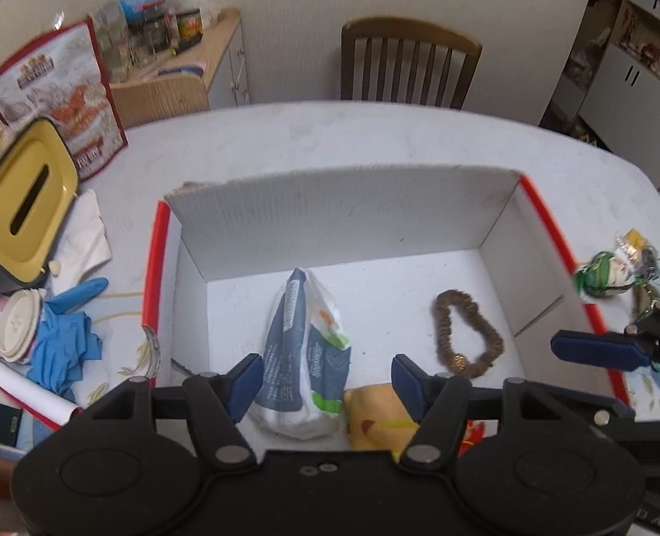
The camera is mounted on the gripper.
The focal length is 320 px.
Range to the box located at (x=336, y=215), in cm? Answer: approximately 24.1 centimeters
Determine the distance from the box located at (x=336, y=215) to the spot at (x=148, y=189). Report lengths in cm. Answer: approximately 25.7 centimeters
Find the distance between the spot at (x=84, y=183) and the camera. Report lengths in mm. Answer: approximately 353 millimeters
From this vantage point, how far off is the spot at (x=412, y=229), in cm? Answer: approximately 26.9 centimeters
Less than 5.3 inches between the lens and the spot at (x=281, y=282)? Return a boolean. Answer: false
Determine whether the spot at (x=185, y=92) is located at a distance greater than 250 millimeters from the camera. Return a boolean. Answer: true
